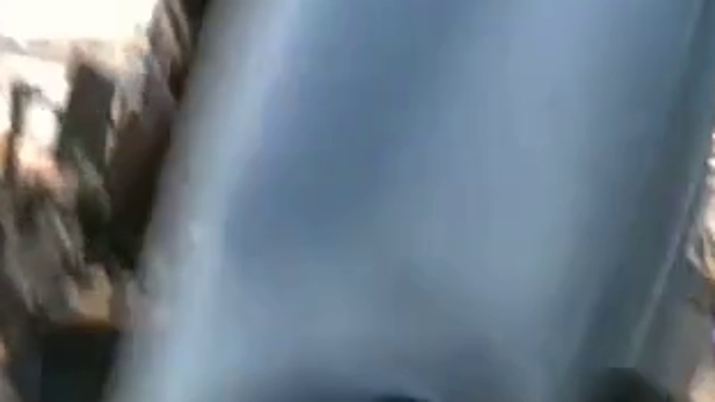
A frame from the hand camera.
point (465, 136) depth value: 9.3 cm
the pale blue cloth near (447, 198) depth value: 9.3 cm
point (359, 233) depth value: 9.5 cm
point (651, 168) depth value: 9.0 cm
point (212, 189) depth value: 9.8 cm
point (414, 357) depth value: 9.2 cm
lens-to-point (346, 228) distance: 9.5 cm
